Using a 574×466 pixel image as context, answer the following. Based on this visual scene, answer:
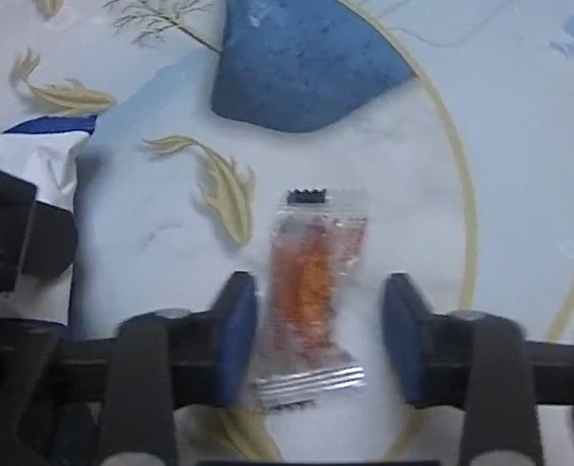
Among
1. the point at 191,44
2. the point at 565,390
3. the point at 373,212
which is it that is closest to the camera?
the point at 565,390

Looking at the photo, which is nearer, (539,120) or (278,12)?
(539,120)

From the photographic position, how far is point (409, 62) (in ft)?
0.704

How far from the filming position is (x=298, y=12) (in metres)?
0.229

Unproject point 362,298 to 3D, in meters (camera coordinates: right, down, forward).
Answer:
(0.020, 0.018, 0.168)

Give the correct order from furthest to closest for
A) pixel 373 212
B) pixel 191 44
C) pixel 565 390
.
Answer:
pixel 191 44 → pixel 373 212 → pixel 565 390

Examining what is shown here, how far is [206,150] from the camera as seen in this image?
19.9cm

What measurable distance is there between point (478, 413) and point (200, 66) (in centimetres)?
17.4

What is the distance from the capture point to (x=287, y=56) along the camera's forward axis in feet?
0.715

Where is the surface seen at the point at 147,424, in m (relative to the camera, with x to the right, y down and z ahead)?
(-0.016, 0.023, 0.071)

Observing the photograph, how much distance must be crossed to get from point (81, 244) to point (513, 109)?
14.9cm

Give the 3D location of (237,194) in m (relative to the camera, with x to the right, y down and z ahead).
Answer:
(-0.015, -0.012, 0.191)

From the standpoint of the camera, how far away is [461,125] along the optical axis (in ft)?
0.660

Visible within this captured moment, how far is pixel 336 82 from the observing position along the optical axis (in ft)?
0.694

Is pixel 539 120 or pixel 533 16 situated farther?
pixel 533 16

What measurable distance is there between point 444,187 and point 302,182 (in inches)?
1.73

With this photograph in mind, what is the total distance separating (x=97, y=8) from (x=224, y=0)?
0.052 m

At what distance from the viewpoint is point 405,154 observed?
19.6 centimetres

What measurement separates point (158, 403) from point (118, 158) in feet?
0.449

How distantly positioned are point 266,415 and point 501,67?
145mm

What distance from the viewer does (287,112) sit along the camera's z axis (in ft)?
0.676

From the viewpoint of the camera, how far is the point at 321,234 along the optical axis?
15.9 centimetres
